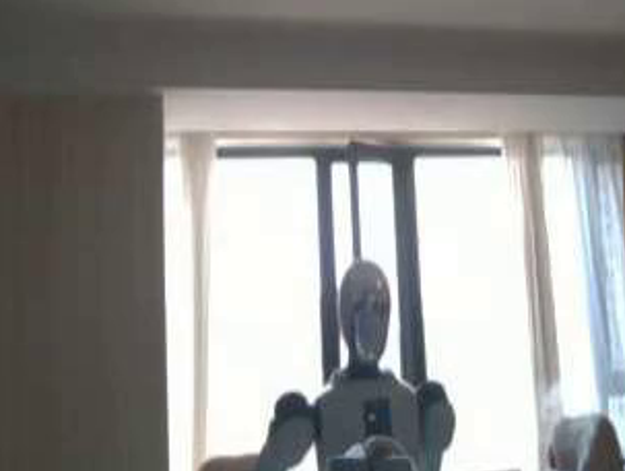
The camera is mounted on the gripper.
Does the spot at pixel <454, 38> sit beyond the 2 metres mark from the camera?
Yes.
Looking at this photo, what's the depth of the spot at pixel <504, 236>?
About 5.01 metres.
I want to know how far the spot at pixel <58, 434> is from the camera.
About 3.20 metres.
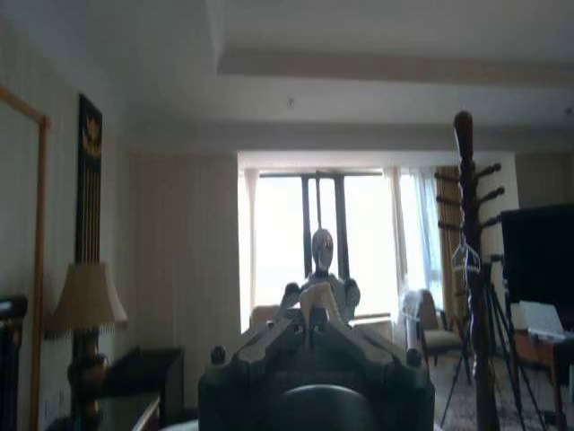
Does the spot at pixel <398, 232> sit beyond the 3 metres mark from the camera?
Yes.
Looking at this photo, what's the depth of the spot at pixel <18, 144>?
About 1.58 metres.
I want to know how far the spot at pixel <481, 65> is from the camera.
About 2.87 metres.
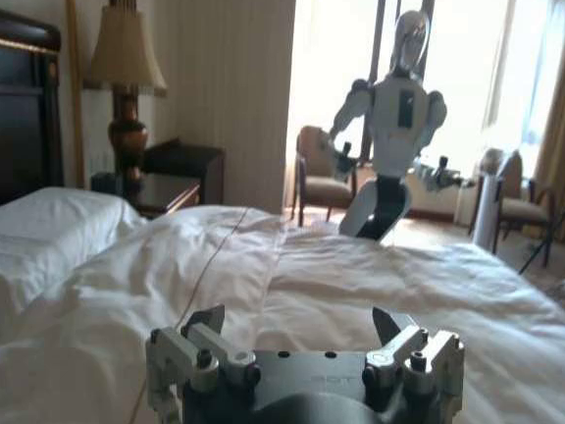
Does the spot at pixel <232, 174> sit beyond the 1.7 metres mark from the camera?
Yes.
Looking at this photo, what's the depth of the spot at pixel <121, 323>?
About 0.66 metres.
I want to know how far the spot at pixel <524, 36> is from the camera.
About 4.02 metres.
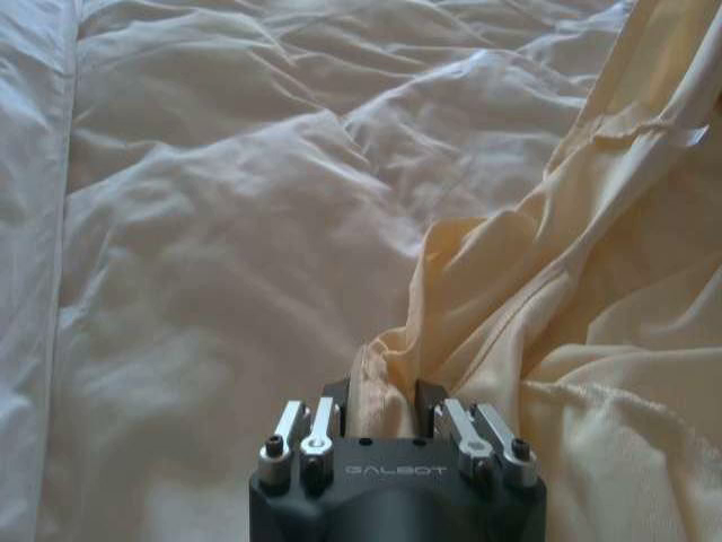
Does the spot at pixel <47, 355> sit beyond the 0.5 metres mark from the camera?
No.
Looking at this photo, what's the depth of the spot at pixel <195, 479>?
About 0.20 metres.
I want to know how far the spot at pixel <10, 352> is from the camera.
About 0.22 metres.
